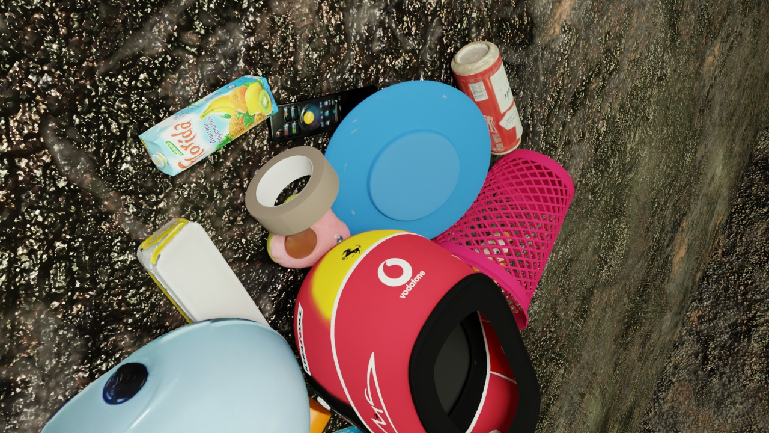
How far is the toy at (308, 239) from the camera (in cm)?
62.7
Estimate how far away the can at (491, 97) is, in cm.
79.4
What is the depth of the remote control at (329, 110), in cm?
61.5
